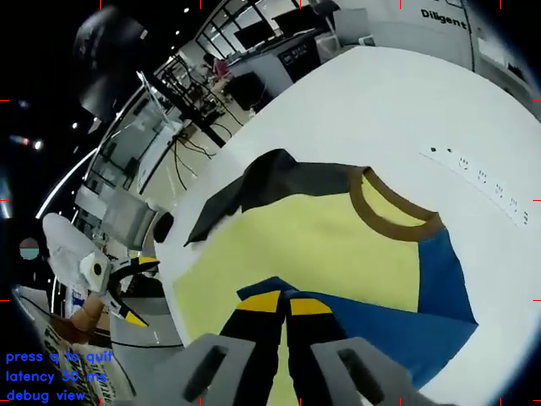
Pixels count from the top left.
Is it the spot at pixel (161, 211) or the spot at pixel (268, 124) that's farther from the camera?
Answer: The spot at pixel (161, 211)
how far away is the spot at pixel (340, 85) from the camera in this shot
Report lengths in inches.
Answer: Approx. 15.0 inches
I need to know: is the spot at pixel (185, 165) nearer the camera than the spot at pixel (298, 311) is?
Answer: Nope
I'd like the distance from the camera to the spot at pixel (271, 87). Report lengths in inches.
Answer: Approx. 72.4 inches
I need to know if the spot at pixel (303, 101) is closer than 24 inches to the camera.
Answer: Yep
